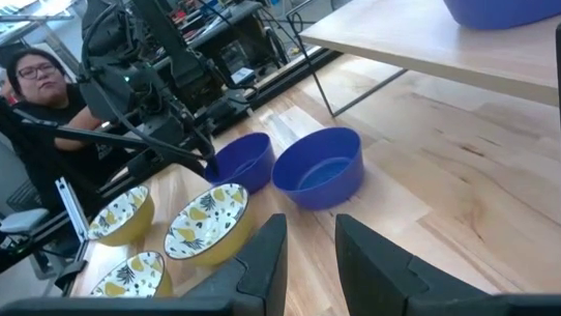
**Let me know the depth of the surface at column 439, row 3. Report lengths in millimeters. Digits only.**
324

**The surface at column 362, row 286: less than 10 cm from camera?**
Yes.

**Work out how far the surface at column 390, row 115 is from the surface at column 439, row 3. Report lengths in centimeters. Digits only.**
19.6

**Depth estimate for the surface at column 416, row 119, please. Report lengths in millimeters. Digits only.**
459

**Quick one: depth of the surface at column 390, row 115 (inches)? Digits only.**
19.7

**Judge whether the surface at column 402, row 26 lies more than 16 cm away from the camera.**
Yes.

